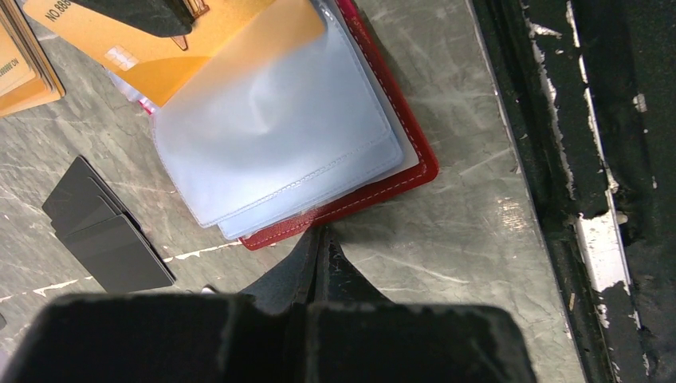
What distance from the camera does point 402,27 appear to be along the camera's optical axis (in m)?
0.103

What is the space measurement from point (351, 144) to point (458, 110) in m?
0.035

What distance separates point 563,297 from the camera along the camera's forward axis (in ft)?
0.406

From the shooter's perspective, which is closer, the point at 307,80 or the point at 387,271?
the point at 307,80

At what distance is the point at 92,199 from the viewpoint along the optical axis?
210 millimetres

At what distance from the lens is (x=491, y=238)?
12.4 centimetres

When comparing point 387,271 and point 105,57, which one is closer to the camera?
point 105,57

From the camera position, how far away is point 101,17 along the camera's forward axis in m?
0.108

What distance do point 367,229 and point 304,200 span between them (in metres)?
0.032

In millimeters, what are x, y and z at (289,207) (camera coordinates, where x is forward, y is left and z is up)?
(130, 18, -5)

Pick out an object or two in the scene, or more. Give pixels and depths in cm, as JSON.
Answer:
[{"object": "black metal rail", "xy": [606, 159], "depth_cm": 9.8}, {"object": "orange credit card", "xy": [190, 48], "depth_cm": 11.5}, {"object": "card holder", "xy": [394, 179], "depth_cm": 12.0}]

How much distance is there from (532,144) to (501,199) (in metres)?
0.021

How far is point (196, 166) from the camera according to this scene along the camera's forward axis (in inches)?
5.34

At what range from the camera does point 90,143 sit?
0.614ft

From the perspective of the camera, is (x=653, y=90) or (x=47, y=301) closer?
(x=653, y=90)

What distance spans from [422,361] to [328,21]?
98 mm

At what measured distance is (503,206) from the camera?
11.6cm

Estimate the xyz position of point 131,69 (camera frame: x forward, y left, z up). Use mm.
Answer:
(122, 74, 44)
